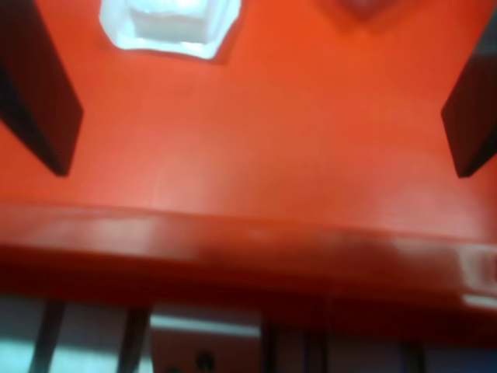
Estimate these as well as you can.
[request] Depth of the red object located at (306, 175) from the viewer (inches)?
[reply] The camera is 9.3 in from the red object located at (306, 175).
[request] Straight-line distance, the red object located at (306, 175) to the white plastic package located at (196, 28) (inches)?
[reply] About 4.2 in.
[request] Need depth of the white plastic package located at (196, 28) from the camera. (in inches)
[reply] Looks like 10.5 in.
